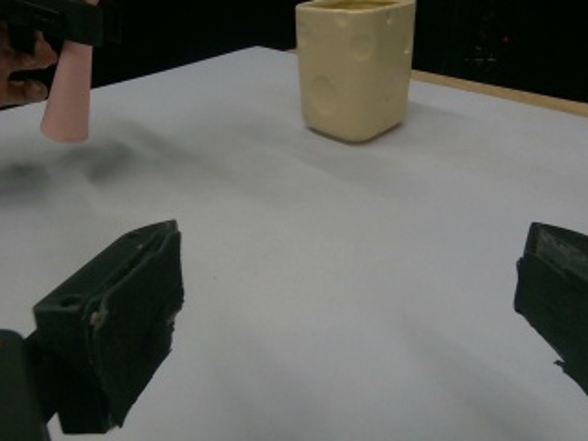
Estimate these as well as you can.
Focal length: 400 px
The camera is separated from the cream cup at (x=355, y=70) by 31 cm.
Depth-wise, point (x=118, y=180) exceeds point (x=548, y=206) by 8 cm.
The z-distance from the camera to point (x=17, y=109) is 52 cm.
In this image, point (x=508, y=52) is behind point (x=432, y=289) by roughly 154 cm.
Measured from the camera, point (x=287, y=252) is 25 cm away.
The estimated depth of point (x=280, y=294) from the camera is 22 cm.
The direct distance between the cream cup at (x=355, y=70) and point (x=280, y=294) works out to 19 cm.
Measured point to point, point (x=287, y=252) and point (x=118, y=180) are 18 cm apart.
